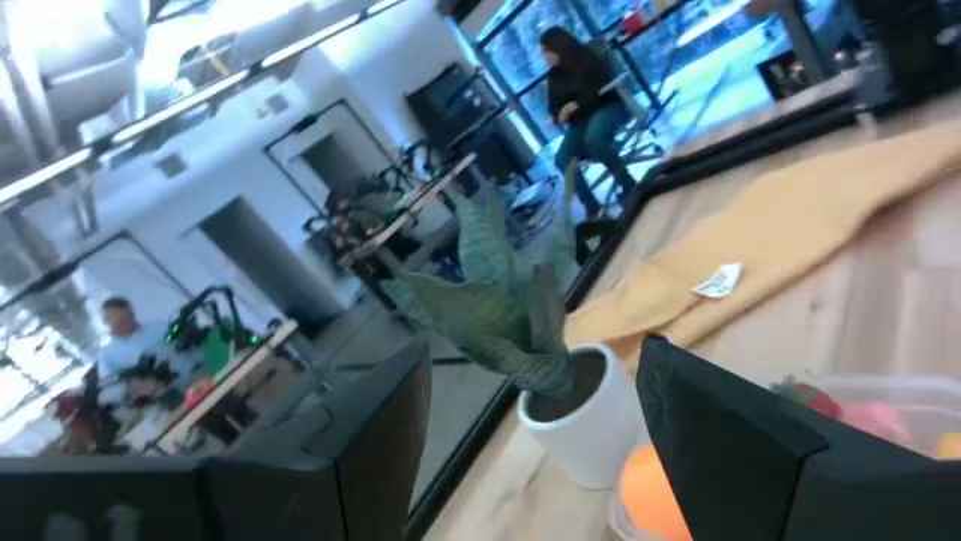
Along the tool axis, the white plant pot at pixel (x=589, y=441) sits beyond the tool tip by 20.4 cm.
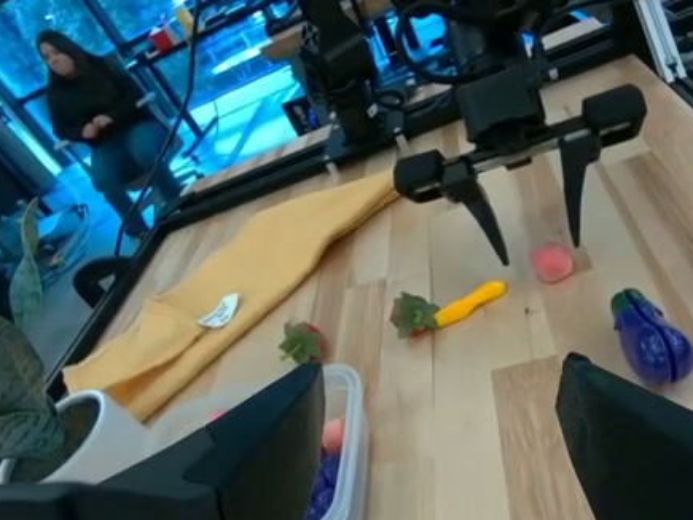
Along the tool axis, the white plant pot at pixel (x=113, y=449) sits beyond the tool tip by 22.3 cm.
